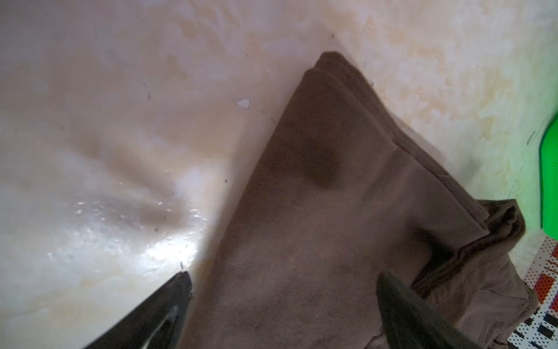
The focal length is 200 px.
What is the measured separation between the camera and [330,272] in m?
0.15

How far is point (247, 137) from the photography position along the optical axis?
0.394 ft

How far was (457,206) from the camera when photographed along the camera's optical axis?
0.18m

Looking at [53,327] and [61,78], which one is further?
[53,327]

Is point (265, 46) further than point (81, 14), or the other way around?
point (265, 46)

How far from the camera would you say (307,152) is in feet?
0.43

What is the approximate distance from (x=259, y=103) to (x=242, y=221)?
0.229 feet

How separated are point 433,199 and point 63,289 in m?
0.27

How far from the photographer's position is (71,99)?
84mm

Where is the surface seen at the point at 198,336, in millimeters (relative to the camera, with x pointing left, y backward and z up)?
(56, -130, -102)

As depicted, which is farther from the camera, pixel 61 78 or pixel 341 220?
pixel 341 220

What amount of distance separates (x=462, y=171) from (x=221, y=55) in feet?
0.96

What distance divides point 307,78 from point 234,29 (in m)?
0.05

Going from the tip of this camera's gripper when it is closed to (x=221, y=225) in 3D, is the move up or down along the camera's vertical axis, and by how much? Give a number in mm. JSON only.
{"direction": "up", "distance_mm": 18}

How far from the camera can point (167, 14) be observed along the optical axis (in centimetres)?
9.1

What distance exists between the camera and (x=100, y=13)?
0.268 ft

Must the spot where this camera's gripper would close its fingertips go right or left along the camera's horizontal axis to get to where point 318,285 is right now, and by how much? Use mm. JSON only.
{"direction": "right", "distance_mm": 28}

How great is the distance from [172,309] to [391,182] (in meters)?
0.17

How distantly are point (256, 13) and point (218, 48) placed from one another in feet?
0.09

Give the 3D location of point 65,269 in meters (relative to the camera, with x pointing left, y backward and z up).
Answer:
(0.108, -0.098, -0.045)

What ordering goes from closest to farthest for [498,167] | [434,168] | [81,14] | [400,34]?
[81,14] → [400,34] → [434,168] → [498,167]

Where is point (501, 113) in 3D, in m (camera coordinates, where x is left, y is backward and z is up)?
(-0.278, -0.247, 0.070)

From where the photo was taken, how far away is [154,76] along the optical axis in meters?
0.09

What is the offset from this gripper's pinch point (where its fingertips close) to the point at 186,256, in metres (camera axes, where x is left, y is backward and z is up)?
(0.060, -0.027, 0.002)

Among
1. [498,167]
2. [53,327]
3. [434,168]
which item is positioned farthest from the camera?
[498,167]

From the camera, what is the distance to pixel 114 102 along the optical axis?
0.296 ft

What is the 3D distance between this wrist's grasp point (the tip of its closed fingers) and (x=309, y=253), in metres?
0.05
